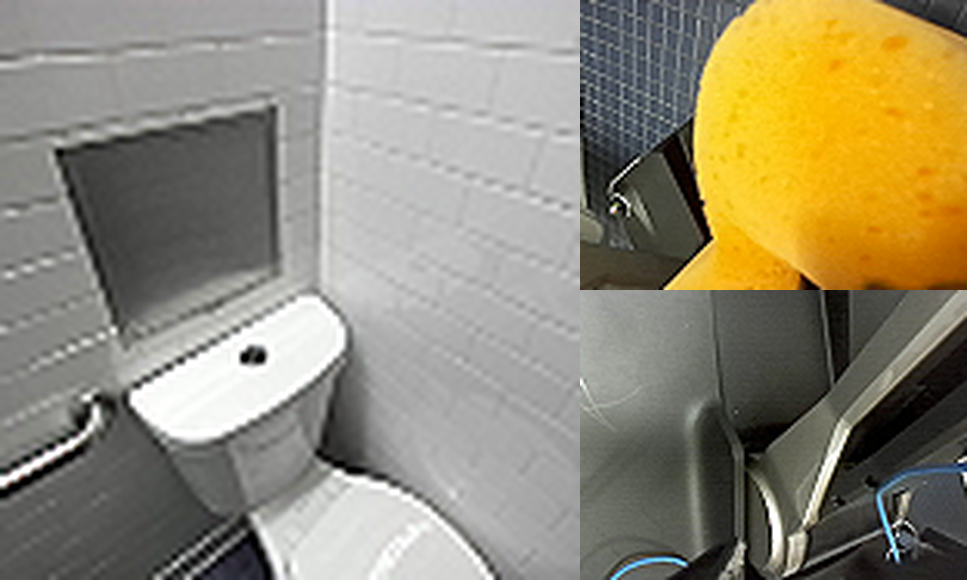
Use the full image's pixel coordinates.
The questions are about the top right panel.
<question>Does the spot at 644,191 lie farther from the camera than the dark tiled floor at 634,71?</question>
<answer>No</answer>
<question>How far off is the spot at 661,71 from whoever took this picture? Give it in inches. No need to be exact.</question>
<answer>Roughly 32 inches from the viewpoint.</answer>
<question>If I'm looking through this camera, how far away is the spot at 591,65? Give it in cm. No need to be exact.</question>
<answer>93 centimeters from the camera.</answer>
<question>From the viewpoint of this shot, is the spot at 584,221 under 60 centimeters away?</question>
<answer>No</answer>
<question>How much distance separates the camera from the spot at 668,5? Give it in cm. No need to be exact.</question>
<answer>Somewhere near 73 centimeters.</answer>
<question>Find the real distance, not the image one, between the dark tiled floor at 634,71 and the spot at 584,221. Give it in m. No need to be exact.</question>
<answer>I'd say 0.47 meters.</answer>
